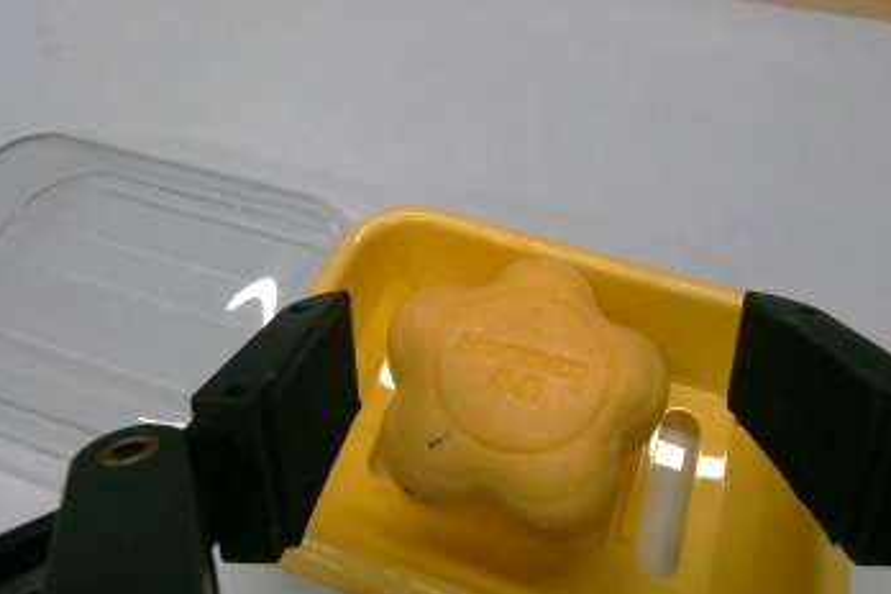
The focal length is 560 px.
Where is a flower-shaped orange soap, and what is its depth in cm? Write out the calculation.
Position in the image: (526, 395)
Endpoints: (390, 356), (656, 422)
Apparent span = √((656 - 390)² + (422 - 356)²) = 274 px
Actual span ≈ 5.9 cm
Distance from the camera = focal length × actual span / apparent span = 560 × 5.9 / 274 = 12.1 cm
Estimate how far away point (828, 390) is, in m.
0.074
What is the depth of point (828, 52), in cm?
24.8
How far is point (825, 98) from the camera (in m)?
0.232
